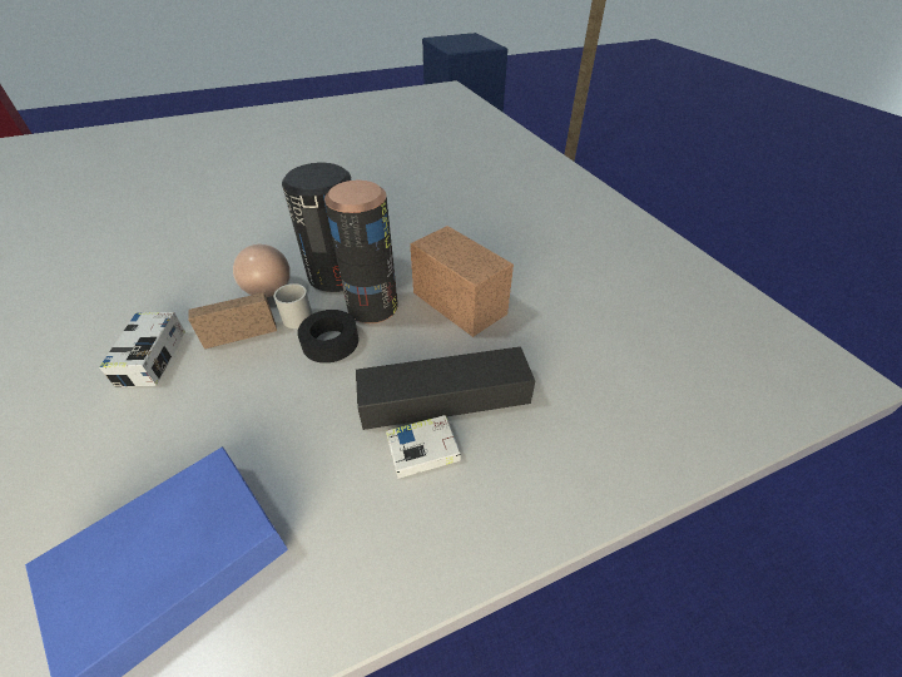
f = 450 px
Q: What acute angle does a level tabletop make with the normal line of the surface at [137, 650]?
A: 0 degrees.
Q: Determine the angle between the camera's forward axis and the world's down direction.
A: 45 degrees.
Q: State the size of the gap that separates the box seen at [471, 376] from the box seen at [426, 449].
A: 0.5cm.
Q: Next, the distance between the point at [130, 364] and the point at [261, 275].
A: 13.9cm.
